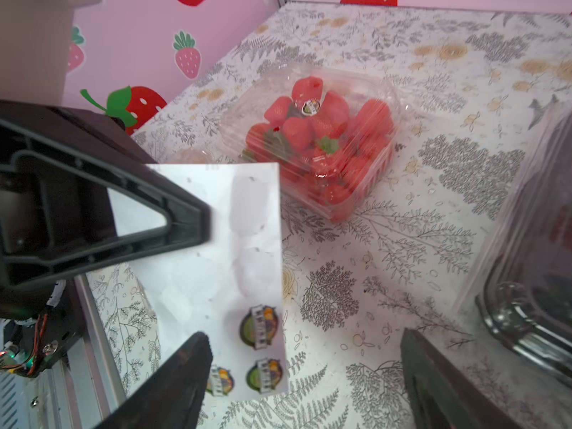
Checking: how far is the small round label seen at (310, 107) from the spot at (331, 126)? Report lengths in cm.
3.2 cm
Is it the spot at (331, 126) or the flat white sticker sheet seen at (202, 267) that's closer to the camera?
the flat white sticker sheet seen at (202, 267)
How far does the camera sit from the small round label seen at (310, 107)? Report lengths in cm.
25.4 cm
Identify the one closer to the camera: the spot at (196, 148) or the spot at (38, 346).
the spot at (38, 346)
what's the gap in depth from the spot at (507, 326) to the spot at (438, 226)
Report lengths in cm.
10.7 cm
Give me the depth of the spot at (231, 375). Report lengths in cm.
11.6 cm
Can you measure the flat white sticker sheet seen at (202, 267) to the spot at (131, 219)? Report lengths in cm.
3.4 cm
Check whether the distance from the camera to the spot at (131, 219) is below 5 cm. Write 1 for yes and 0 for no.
0
